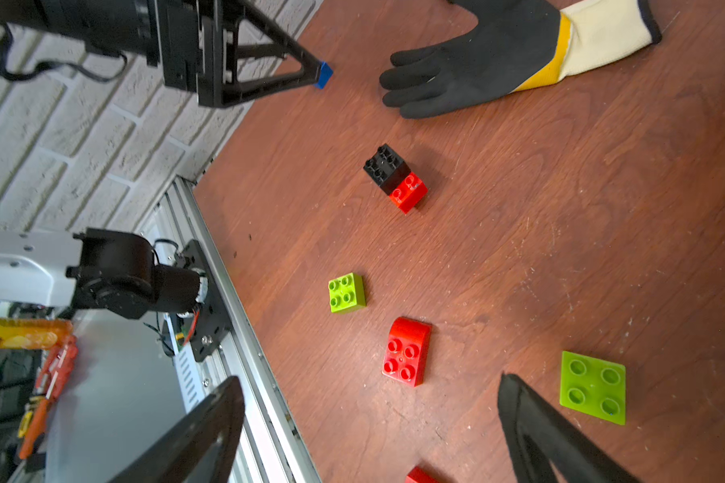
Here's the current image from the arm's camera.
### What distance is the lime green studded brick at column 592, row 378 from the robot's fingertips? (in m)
0.156 m

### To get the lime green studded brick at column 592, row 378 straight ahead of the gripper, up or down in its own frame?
down

